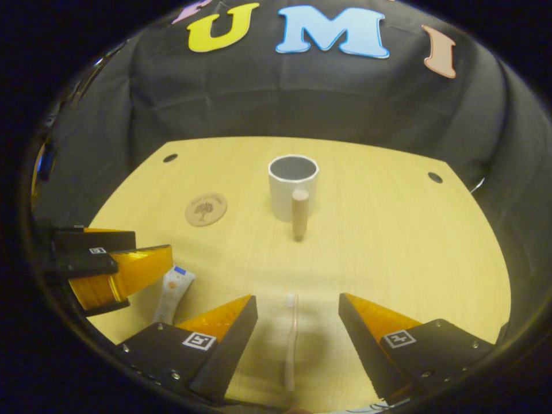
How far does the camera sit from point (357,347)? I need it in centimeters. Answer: 7.8 cm from the camera.
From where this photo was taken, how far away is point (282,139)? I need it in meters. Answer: 0.596 m.
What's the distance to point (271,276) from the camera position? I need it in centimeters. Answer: Depth: 24.8 cm.
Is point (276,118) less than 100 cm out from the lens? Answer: Yes.
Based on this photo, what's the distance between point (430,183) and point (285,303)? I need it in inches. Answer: My estimate is 19.6 in.
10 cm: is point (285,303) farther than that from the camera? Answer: Yes.
